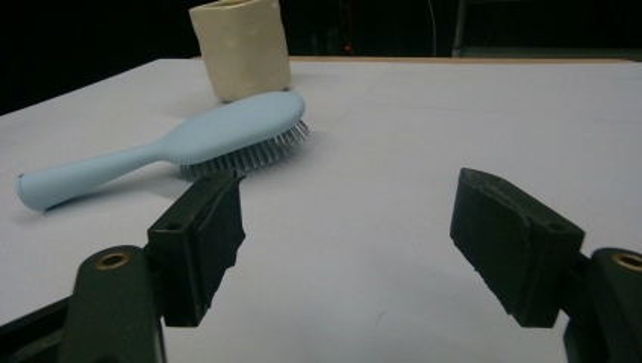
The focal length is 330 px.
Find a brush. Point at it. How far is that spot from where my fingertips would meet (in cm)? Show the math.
Where the fingertips would meet: pixel (346, 200), depth ~ 11.2 cm
Brush: pixel (244, 133), depth ~ 23.6 cm
Ahead = object depth - fingertip depth = 23.6 - 11.2 = 12.4 cm
Right of the fingertips ~ -6.3 cm
Down from the fingertips ~ -4.1 cm
Total distance = sqrt(ahead**2 + right**2 + down**2) = sqrt(12.4**2 + (-6.3)**2 + (-4.1)**2) = 14.5 cm
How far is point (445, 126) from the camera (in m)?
0.286
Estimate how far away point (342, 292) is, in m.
0.160
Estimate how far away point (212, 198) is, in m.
0.082
